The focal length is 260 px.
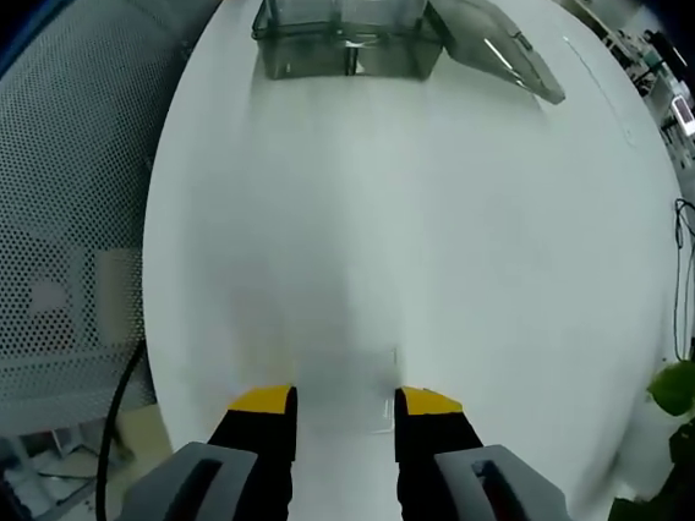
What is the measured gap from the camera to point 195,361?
118mm

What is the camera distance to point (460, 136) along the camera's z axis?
0.469 feet

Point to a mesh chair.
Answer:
[39, 219]

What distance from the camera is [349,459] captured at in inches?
4.50

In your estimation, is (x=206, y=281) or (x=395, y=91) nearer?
(x=206, y=281)

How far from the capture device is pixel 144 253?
0.405 ft

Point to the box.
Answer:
(339, 31)

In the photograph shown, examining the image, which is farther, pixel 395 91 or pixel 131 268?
pixel 395 91

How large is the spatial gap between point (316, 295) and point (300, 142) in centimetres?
8.7

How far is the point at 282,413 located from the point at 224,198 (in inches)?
4.43

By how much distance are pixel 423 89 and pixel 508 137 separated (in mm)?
70

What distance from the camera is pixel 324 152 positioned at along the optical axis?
0.136 m

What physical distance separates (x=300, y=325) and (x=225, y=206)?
0.077 m

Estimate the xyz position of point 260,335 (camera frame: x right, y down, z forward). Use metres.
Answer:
(-0.044, 0.038, 0.122)

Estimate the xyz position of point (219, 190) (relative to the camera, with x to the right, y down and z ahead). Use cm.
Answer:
(-7.2, -4.1, 13.0)

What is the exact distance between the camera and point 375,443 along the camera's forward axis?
0.117 m

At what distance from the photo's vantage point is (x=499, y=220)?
137 mm

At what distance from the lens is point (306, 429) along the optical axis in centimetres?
11.6
